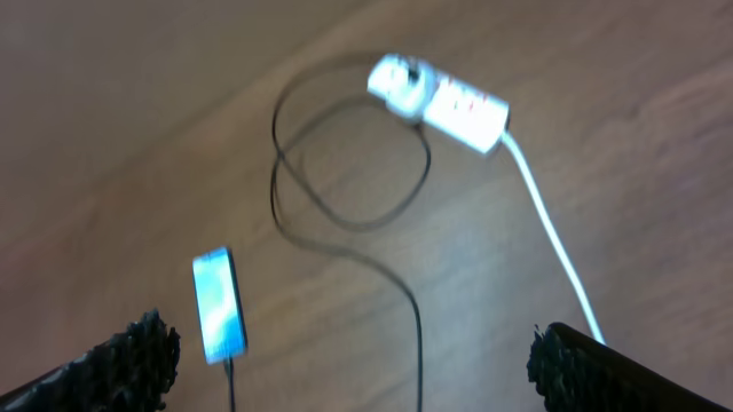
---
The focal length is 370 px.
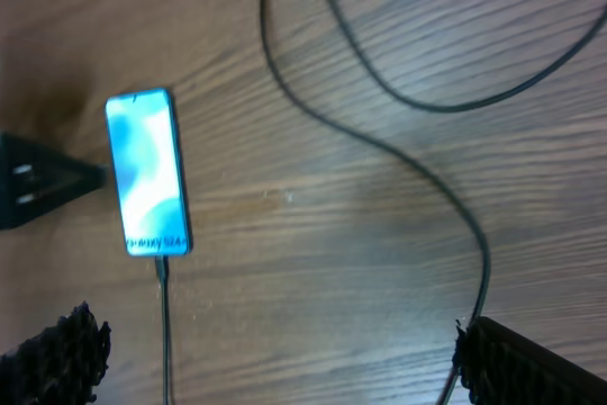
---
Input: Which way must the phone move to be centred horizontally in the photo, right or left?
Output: right
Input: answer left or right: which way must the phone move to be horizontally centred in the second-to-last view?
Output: right
